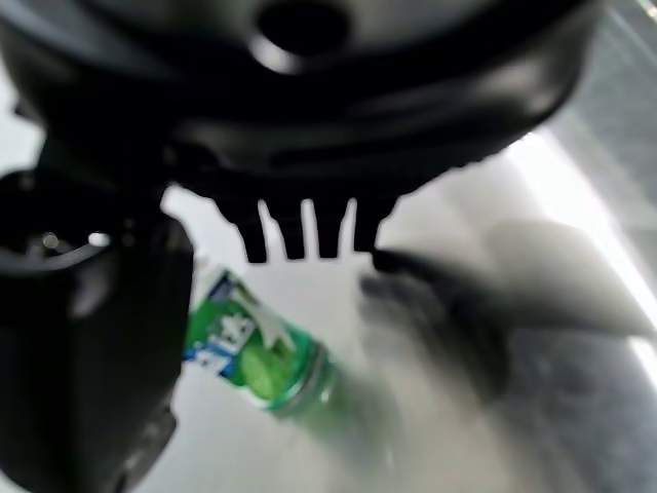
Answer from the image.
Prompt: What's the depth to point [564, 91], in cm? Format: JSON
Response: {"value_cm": 6.3}

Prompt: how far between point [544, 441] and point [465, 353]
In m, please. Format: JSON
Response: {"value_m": 0.049}

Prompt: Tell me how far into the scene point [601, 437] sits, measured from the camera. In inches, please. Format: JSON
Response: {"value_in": 5.5}

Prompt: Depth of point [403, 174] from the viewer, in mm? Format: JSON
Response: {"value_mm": 78}

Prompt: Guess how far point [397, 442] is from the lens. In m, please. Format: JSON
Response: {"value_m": 0.165}

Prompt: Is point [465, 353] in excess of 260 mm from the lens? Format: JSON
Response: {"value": false}

